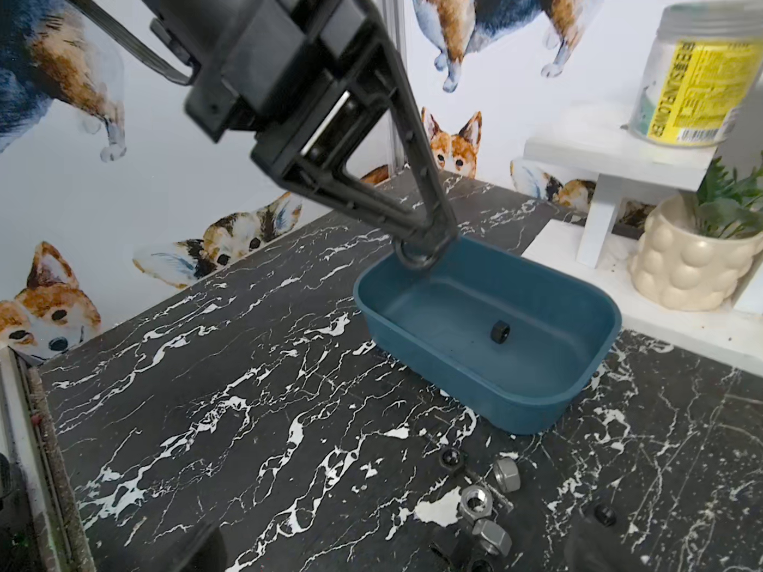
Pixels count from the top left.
How far is the shallow teal plastic storage box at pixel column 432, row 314 from the end effector fingertips?
~36.3cm

Relative to the hand, does the silver nut at pixel column 494, row 536 fall on the left or right?
right

How far ahead of the fingertips is the silver nut at pixel column 494, row 536, measured along the gripper's pointing direction?
~10.6cm

